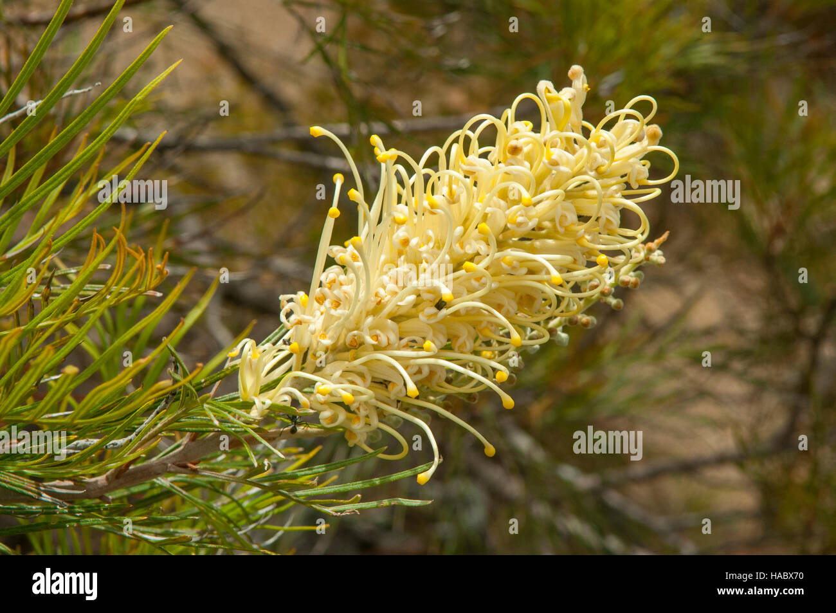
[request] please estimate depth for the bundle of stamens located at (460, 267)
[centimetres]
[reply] about 24.8 cm
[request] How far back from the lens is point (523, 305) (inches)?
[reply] about 9.9 in
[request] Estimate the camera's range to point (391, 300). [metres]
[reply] about 0.243 m
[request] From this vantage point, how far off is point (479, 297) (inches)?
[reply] about 9.6 in
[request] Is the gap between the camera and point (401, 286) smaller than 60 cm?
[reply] yes
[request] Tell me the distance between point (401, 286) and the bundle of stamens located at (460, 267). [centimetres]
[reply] about 1.7 cm
